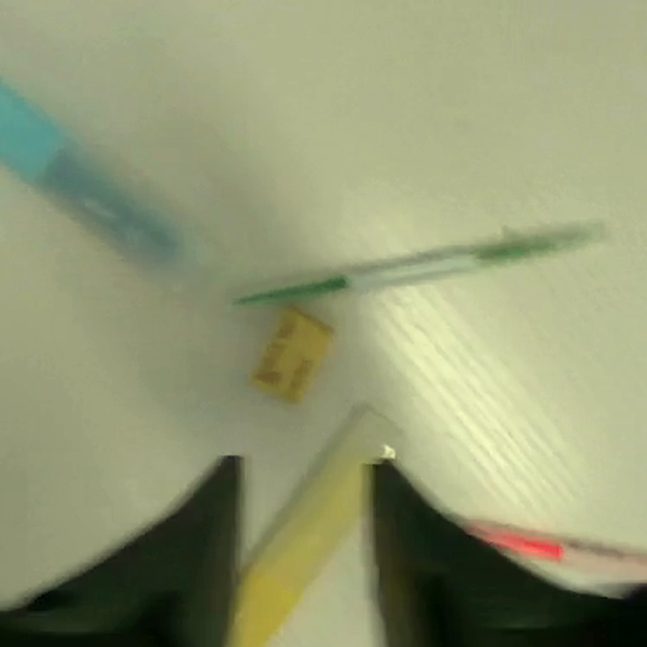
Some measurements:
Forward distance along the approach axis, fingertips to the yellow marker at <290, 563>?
about 0.04 metres
